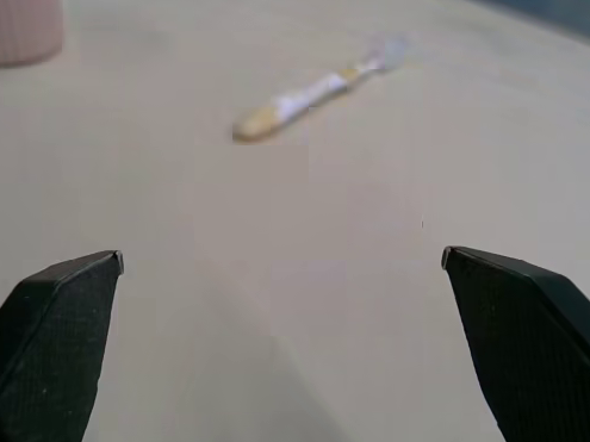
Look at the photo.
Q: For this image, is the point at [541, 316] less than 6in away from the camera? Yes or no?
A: yes
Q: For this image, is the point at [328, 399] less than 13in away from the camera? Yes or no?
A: yes
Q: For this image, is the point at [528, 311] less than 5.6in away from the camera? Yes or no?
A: yes
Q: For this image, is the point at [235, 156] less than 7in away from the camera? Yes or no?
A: no
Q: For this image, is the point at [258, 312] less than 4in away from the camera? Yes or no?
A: no
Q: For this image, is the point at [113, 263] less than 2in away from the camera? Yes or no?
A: no
